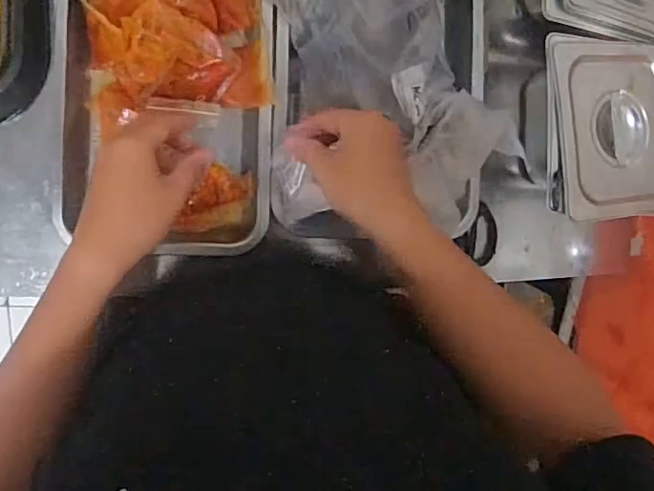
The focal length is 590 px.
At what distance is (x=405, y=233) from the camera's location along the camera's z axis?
1.387 ft

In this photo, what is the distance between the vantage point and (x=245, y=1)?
1.756 feet

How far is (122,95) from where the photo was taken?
1.750 feet

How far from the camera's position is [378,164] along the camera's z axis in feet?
1.472

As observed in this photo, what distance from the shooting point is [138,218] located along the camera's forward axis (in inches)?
15.41

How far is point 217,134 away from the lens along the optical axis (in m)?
0.573

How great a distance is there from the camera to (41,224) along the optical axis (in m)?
0.554

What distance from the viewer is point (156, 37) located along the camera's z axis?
0.484 meters

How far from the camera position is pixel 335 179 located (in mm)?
448
